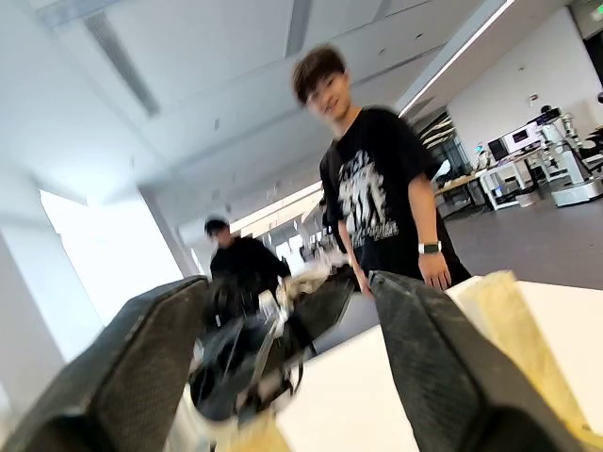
Tell me the distance from the camera to the point at column 174, row 305.
1) 77 mm
2) 51 mm
3) 175 mm
4) 116 mm
1)
Tell me which of the point at column 437, row 272 and the point at column 336, row 164 sits nearer to the lens.
1) the point at column 437, row 272
2) the point at column 336, row 164
1)
Can you tell if the point at column 388, row 279 is more than 200 mm away from the camera?
1) Yes
2) No
2)
What depth does the camera see the point at column 424, row 213 at?
1) 925 mm
2) 2082 mm
3) 1388 mm
4) 617 mm
1)
How far back from the lens is the point at column 379, row 178?
1) 1002 mm
2) 1843 mm
3) 3390 mm
1)
is the camera less than 1800 mm away from the point at column 424, row 166
1) Yes
2) No
1)
Compute the norm of the vector from the point at column 379, row 178 to the point at column 388, row 279.
1) 1872 mm
2) 3567 mm
3) 982 mm
3)
